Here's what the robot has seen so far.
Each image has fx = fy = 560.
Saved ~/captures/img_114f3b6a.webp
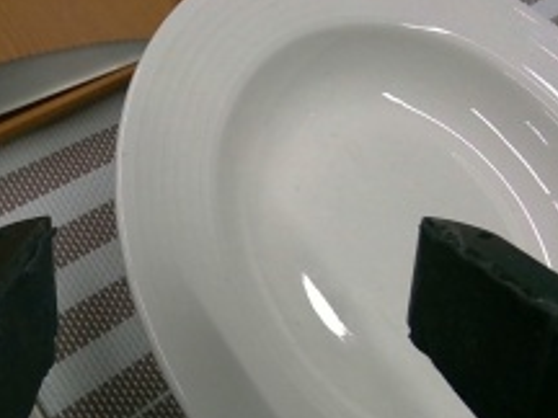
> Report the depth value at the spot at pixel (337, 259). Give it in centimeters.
18.5cm
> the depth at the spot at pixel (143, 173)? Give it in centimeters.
13.7cm
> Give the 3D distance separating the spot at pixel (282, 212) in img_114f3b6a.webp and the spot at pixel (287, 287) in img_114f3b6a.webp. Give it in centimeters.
2.5cm
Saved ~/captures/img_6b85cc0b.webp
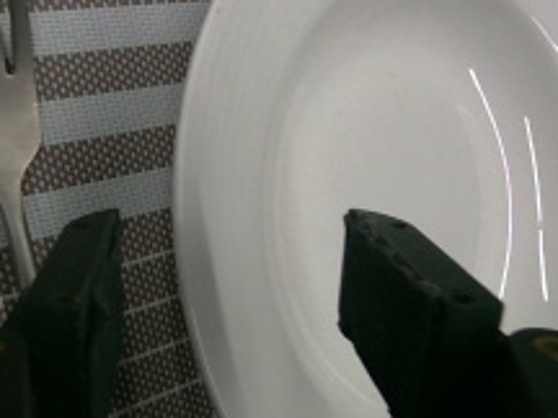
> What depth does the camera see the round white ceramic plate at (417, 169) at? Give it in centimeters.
20.5cm
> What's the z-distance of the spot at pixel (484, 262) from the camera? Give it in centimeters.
22.2cm
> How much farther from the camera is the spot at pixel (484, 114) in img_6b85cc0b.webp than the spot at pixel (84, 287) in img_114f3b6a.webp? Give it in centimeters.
7.1cm
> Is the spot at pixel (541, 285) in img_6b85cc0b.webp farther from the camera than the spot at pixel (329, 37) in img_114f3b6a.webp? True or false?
True
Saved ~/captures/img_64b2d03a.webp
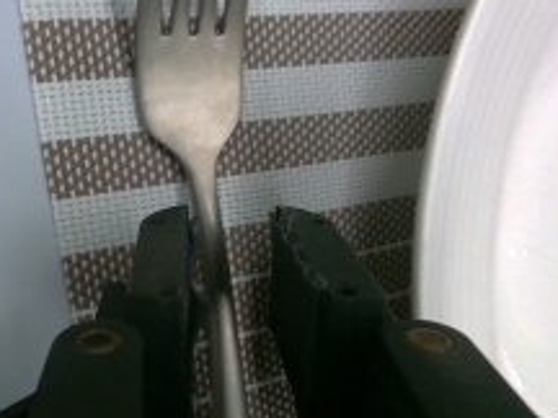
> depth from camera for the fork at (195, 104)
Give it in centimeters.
11.4cm
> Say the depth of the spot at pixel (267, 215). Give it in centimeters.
12.6cm
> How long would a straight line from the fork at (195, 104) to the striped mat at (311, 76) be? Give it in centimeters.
3.0cm
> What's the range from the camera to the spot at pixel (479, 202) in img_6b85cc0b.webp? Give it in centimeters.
22.3cm
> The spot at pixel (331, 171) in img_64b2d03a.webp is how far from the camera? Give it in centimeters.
13.4cm
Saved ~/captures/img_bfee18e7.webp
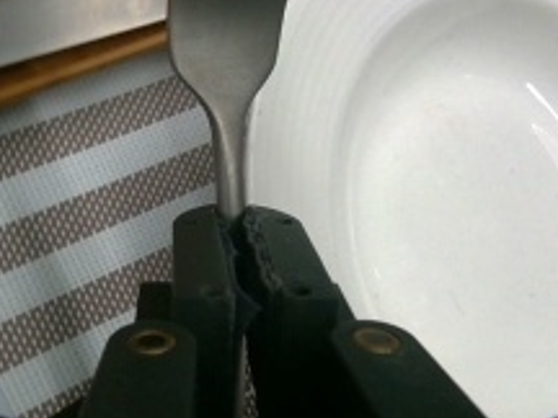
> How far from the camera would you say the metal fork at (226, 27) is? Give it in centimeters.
9.8cm
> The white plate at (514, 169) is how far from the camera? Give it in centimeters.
21.3cm
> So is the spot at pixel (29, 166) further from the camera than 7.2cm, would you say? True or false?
True
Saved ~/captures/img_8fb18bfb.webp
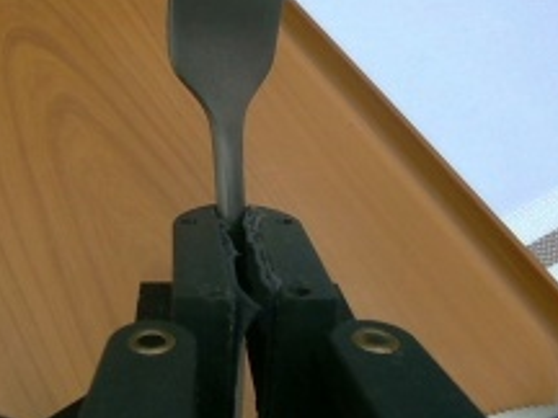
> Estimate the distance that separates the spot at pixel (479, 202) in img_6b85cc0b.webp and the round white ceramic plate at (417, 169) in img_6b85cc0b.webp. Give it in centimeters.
3.4cm
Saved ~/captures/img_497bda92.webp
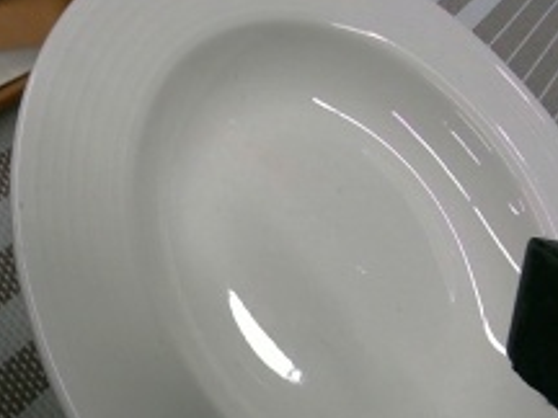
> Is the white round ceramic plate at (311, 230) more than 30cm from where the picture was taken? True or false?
False
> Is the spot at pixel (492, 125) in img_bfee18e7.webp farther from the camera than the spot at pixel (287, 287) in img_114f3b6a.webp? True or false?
True
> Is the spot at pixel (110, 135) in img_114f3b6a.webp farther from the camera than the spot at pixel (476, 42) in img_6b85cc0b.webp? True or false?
False
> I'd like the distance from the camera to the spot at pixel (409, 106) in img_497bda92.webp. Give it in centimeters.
21.7cm
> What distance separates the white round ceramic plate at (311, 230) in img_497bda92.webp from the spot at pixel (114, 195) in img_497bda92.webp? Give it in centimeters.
7.6cm
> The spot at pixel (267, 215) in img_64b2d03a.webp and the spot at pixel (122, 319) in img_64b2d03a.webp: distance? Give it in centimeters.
5.8cm
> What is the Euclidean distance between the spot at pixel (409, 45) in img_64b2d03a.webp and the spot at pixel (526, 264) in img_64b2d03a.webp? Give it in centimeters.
6.6cm
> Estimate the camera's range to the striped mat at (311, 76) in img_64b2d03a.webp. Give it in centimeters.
13.0cm
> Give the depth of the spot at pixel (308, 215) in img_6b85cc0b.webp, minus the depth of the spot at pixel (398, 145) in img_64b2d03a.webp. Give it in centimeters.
3.1cm
